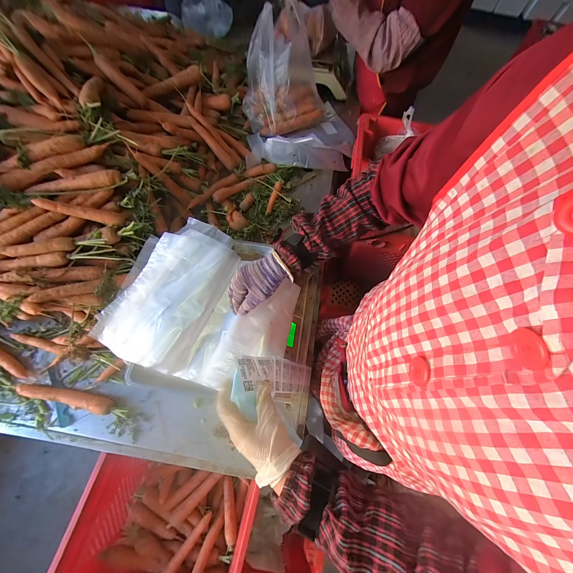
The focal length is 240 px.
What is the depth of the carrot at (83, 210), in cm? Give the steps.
Edge pixels: (32, 203), (125, 221)
Physical span: about 20.7 cm
Span in the image = sqrt((125 - 32)^2 + (221 - 203)^2) = 95 px
Depth = focal length * physical span / span in the image = 240 * 20.7 / 95 = 52.3 cm
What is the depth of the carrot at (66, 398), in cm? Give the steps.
Edge pixels: (16, 386), (112, 408)
Physical span: about 21.2 cm
Span in the image = sqrt((112 - 16)^2 + (408 - 386)^2) = 98 px
Depth = focal length * physical span / span in the image = 240 * 21.2 / 98 = 51.9 cm
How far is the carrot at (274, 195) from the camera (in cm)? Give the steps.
Edge pixels: (280, 180), (266, 215)
Physical span: about 11.2 cm
Span in the image = sqrt((280 - 266)^2 + (215 - 180)^2) = 38 px
Depth = focal length * physical span / span in the image = 240 * 11.2 / 38 = 70.7 cm
